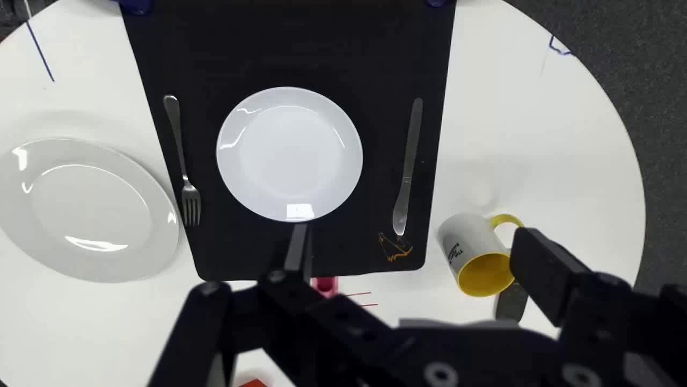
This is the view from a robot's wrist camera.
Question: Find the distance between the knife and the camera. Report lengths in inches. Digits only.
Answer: 20.2

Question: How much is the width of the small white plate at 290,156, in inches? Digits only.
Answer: 7.5

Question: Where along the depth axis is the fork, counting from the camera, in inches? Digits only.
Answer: 19.0

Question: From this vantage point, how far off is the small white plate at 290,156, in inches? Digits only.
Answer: 19.3

